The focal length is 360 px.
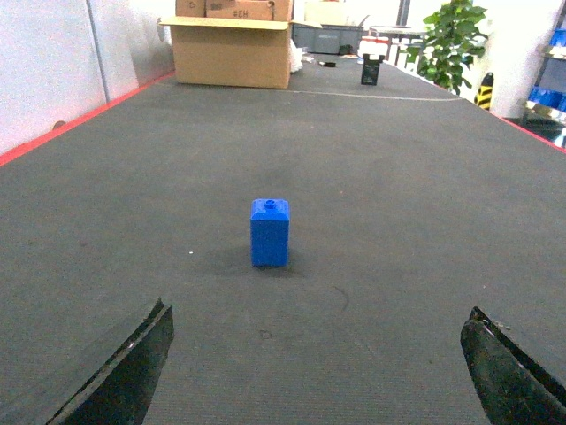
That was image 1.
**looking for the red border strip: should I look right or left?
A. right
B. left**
B

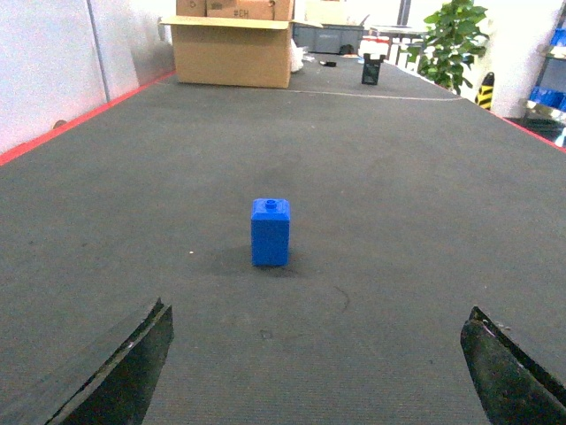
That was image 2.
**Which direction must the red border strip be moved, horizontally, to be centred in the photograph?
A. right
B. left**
A

